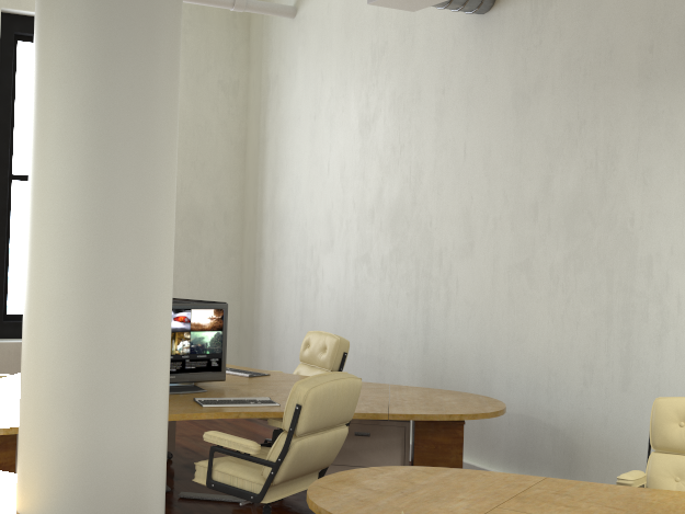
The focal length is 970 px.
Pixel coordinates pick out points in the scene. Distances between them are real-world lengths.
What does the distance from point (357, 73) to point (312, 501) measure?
577cm

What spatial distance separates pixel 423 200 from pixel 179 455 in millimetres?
2821

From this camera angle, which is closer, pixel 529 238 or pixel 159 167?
pixel 159 167

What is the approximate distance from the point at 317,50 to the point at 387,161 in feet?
5.60

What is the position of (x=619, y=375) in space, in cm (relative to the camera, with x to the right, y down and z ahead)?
(168, 72, 621)

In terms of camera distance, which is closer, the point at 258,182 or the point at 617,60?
the point at 617,60

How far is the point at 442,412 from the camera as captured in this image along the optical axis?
5820 mm

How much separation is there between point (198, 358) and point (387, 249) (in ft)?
8.50

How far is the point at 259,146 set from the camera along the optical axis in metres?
10.4

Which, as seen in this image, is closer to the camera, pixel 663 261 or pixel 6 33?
pixel 663 261

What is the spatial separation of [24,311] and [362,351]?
556cm

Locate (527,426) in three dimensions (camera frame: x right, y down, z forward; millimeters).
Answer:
(1249, 1157, 6874)

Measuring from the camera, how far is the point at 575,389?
21.4ft

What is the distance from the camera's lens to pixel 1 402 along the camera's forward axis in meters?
5.35

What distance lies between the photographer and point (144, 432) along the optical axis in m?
3.23

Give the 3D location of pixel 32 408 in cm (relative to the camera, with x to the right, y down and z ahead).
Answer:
(-104, 51, 318)

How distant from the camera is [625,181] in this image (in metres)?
6.19

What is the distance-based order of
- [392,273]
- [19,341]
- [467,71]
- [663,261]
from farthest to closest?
[19,341] > [392,273] > [467,71] > [663,261]

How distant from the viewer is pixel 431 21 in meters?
7.89

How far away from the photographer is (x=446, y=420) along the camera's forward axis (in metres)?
5.76

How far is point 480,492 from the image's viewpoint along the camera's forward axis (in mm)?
3925

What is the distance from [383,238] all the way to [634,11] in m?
2.99

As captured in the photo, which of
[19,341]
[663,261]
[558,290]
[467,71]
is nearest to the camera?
[663,261]
